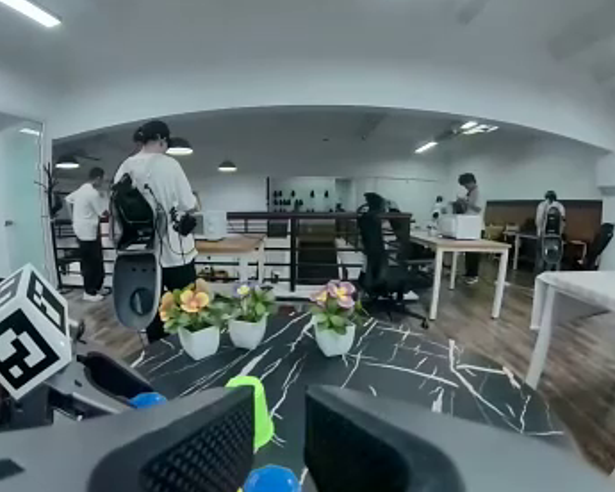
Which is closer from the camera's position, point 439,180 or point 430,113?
point 430,113

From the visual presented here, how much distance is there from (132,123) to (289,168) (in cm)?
257.1

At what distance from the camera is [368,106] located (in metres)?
2.561

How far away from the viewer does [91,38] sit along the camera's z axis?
83.38 inches

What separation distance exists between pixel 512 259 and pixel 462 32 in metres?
3.768

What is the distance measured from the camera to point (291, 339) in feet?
1.987

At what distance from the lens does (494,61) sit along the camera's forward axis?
2.494 meters

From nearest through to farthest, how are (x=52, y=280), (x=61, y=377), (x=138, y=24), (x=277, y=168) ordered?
(x=61, y=377) < (x=138, y=24) < (x=52, y=280) < (x=277, y=168)

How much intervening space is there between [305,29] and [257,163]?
7.813 feet

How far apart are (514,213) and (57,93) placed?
24.266 feet

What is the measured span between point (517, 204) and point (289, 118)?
435.9 centimetres

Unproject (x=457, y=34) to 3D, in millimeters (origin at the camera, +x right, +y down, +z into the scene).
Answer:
(1710, -2333, 2401)

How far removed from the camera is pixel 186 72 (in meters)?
2.371

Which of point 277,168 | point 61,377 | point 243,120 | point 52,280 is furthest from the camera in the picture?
point 277,168

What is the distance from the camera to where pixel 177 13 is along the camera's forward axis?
7.072 ft

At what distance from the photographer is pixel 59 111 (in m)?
2.364

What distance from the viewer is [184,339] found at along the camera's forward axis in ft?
1.580

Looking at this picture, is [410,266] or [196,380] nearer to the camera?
[196,380]

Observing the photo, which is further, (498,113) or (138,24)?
(498,113)

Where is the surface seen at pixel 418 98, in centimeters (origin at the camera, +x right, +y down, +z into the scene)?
(118.0, -153.6, 257.2)

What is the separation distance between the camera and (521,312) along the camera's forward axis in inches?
96.22

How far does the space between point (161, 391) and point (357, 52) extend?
309.3 cm

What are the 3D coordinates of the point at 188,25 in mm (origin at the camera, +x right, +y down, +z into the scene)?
(-1197, -2344, 2218)
